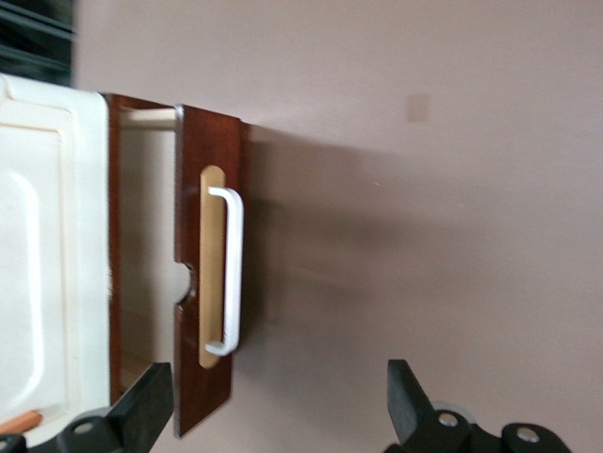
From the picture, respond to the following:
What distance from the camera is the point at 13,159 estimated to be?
0.926 ft

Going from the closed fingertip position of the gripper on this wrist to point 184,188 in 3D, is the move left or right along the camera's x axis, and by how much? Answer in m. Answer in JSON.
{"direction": "left", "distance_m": 0.094}

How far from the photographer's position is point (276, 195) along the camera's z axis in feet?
1.614

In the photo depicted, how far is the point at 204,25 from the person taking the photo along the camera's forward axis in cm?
51.5

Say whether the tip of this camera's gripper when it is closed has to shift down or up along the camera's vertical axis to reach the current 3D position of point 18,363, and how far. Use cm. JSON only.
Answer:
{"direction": "down", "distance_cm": 6.2}

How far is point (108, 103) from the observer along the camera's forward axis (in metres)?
0.333

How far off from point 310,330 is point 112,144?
32.4 cm

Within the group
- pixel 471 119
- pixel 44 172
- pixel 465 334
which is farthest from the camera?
pixel 465 334

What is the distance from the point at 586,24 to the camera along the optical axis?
305 millimetres

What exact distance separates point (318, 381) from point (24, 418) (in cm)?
32.3

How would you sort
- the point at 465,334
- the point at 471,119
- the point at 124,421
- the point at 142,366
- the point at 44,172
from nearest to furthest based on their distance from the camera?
1. the point at 124,421
2. the point at 44,172
3. the point at 471,119
4. the point at 465,334
5. the point at 142,366

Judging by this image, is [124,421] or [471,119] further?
[471,119]

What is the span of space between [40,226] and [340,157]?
308 mm

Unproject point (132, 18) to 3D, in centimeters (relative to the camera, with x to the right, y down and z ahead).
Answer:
(-28.0, -34.6, 59.0)

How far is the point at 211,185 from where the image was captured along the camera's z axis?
0.354m

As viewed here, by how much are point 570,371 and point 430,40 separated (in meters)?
0.350

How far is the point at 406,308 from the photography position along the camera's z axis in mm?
420

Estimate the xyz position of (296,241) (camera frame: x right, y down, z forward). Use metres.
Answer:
(-0.011, 0.013, 0.486)

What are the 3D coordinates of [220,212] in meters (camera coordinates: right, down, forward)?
(-0.085, -0.019, 0.367)

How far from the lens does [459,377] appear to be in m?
0.399

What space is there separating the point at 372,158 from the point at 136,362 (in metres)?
0.356

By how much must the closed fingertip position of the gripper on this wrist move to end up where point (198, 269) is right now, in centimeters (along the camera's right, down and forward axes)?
(-9.0, -1.6, 19.0)

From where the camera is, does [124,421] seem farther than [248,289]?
No

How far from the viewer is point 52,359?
336 mm

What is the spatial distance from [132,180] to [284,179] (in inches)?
7.34

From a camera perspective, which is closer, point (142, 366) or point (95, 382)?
point (95, 382)

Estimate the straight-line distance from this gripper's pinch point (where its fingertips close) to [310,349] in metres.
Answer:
0.353
